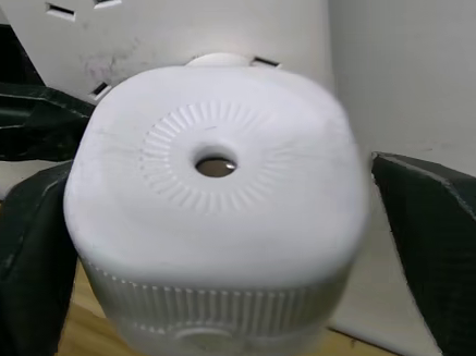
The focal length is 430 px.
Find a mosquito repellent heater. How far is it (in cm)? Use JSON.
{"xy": [216, 196], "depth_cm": 7.5}
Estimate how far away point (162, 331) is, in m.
0.076
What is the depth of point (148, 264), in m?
0.068
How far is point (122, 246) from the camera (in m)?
0.070
